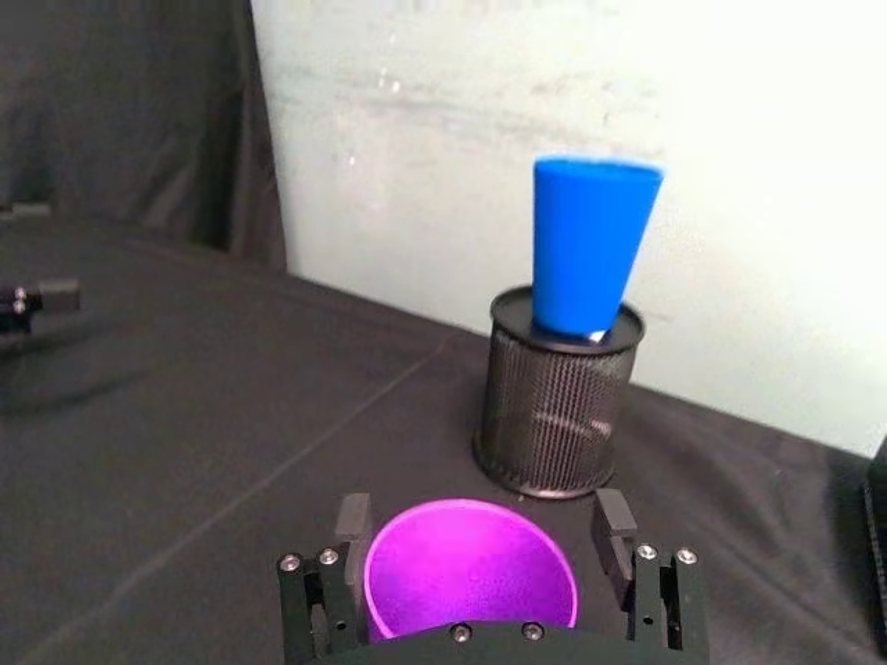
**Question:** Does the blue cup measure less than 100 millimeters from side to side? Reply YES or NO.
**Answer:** YES

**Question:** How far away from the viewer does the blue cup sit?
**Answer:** Around 249 millimeters

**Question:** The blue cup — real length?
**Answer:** Around 97 millimeters

